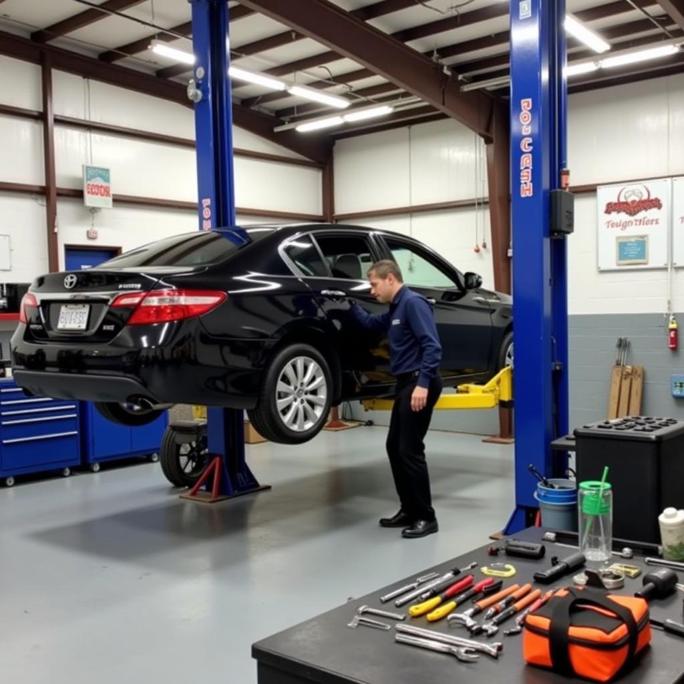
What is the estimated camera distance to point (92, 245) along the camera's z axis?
815 cm

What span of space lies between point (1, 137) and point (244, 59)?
267cm

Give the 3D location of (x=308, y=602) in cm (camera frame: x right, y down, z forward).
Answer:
(-16, 123, 360)

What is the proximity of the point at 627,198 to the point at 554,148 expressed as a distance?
4593 mm

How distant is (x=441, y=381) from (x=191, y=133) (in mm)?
5927

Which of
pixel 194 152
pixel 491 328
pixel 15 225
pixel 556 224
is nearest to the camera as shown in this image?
pixel 556 224

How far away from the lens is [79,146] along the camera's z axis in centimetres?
805

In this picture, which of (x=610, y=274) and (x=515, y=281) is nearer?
(x=515, y=281)

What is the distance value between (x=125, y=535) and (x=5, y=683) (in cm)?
199

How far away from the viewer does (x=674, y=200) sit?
7832 millimetres

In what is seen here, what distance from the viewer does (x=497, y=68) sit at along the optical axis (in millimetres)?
8320

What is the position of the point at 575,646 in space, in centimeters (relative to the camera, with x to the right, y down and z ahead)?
(39, 51, 127)

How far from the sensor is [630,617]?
131cm

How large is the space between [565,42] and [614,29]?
13.3ft

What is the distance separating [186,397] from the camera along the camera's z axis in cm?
358

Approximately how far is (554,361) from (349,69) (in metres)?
5.62

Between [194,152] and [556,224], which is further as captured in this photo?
[194,152]

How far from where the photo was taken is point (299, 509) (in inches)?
214

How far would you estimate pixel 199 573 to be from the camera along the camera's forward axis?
13.3 ft

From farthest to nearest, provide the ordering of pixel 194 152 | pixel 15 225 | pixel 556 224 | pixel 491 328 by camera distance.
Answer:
pixel 194 152
pixel 15 225
pixel 491 328
pixel 556 224

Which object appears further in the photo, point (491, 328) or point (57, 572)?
point (491, 328)

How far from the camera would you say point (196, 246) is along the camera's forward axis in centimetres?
421

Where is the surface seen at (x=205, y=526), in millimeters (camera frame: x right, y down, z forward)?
(-893, 1208, 4980)
